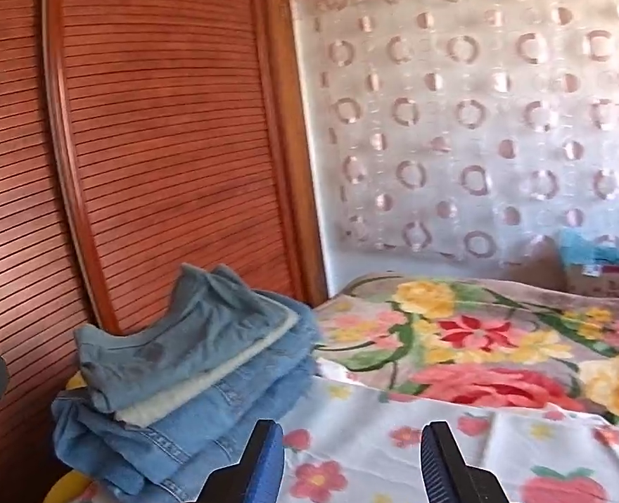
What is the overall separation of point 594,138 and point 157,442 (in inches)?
75.69

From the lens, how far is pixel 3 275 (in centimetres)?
70.5

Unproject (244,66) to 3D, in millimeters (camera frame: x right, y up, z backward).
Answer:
(-198, 555, -1240)

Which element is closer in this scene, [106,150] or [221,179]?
[106,150]

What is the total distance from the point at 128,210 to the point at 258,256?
1.545 feet

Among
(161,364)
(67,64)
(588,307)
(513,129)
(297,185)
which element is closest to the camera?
(161,364)

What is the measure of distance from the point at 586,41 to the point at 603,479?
1.857 metres

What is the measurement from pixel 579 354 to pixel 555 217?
102.6cm

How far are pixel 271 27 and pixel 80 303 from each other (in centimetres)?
99.3

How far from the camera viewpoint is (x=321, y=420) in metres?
0.455

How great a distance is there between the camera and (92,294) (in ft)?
2.863

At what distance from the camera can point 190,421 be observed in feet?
1.375

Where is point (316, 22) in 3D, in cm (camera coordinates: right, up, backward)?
(1.0, 121.6, -213.7)

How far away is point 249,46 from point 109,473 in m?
1.215

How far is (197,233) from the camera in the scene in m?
1.139

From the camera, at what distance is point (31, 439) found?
0.725 m

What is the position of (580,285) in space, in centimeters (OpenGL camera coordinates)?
(106.4, -9.7, -152.8)

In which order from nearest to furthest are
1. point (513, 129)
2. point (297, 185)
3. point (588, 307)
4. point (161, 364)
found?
point (161, 364), point (588, 307), point (297, 185), point (513, 129)

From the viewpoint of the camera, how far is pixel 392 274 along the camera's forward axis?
1.527 m

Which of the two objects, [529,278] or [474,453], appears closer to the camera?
[474,453]

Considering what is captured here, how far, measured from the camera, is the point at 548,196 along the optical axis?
69.45 inches

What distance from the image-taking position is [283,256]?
142.8 cm

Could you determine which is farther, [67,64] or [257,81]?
[257,81]
